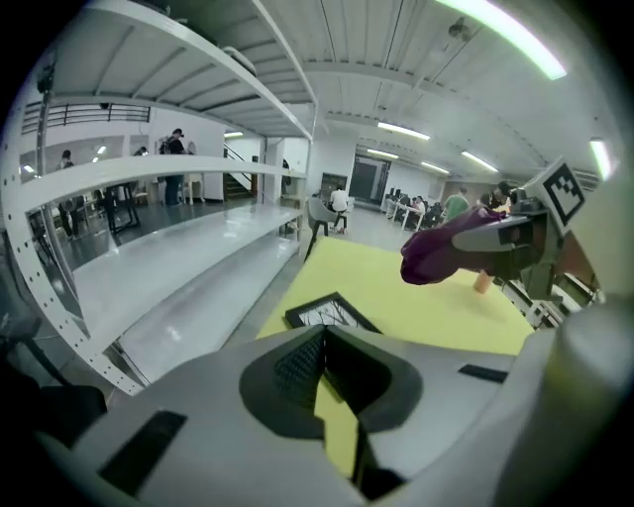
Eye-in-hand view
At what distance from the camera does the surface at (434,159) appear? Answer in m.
4.139
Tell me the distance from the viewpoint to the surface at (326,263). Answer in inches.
16.7
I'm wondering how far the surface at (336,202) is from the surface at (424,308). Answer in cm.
423.0
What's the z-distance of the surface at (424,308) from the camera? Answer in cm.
29.8
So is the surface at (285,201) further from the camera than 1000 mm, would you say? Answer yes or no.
yes
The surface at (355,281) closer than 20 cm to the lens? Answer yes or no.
no
